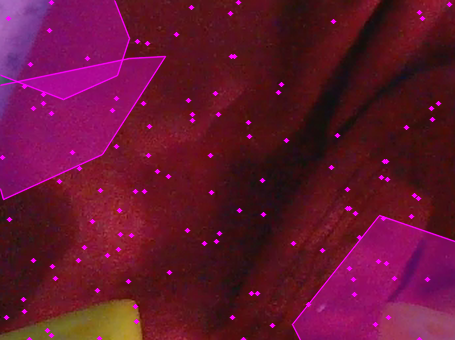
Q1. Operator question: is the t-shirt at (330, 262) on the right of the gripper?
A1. Yes

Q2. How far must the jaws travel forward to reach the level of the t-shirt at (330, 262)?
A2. About 22 millimeters

